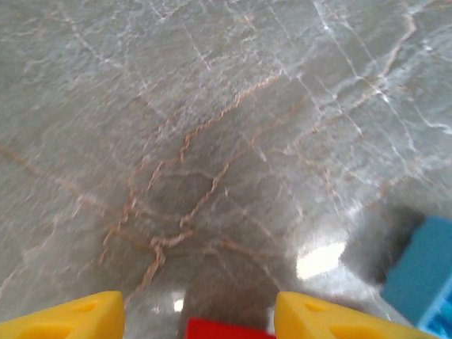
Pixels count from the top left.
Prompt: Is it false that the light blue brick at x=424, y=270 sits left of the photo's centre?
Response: Yes

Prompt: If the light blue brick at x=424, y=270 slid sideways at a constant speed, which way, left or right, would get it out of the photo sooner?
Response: Right

